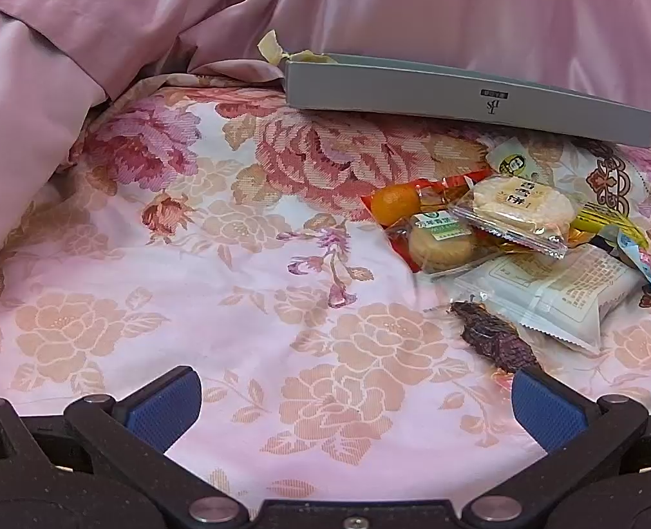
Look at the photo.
Prompt: Please report the distance between the lens and point column 27, row 432. Report lengths in inches.
Response: 2.9 inches

Prompt: Please identify which of point column 439, row 486 and point column 284, row 235 is nearest the camera.
Response: point column 439, row 486

Prompt: From this vantage point, how far off is point column 0, row 82? Report lengths in inches.
Response: 9.7 inches

